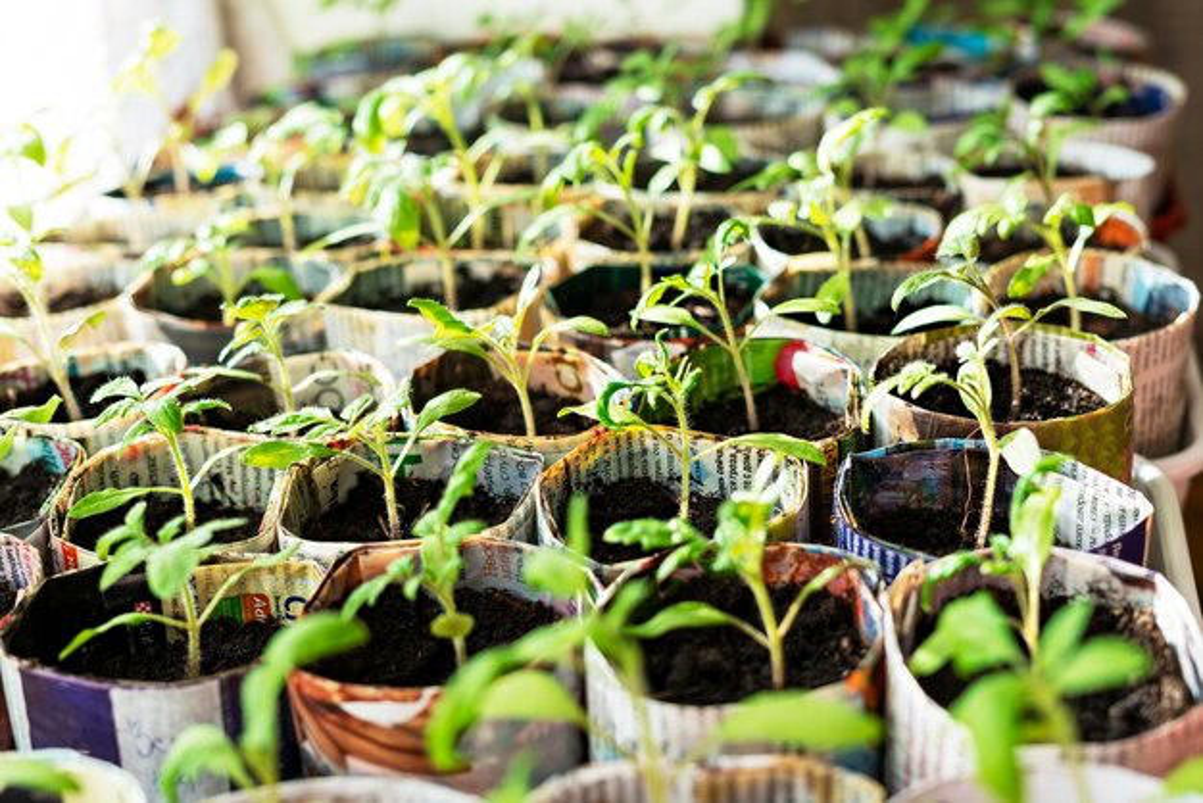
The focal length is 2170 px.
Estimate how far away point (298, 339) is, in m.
0.611
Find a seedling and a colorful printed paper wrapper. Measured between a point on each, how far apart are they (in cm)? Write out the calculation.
Seedling: pixel (677, 404), depth ≈ 48.4 cm
Colorful printed paper wrapper: pixel (948, 488), depth ≈ 49.4 cm
Gap across the image ≈ 6.5 cm
Depth gap = 49.4 − 48.4 = 1.0 cm
Straight-line distance = √(gap across the image² + depth gap²) = √(6.5² + 1.0²) = 6.6 cm
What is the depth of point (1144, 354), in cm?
54.6
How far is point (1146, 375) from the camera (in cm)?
55.2
